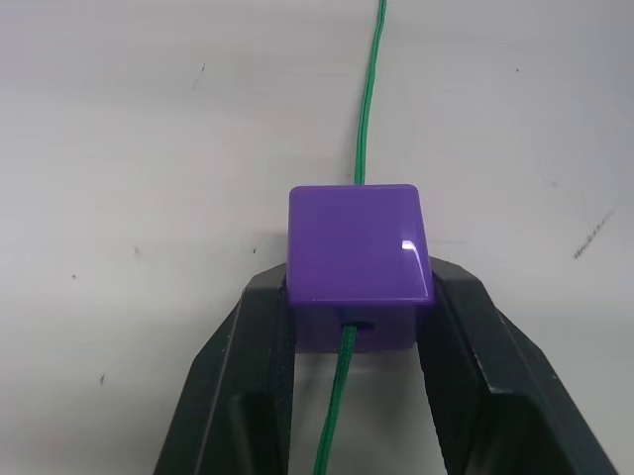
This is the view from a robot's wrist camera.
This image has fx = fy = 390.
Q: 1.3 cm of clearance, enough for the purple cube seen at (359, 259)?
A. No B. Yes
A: A.
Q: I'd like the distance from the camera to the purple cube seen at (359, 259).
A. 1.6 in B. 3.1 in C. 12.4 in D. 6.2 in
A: B.
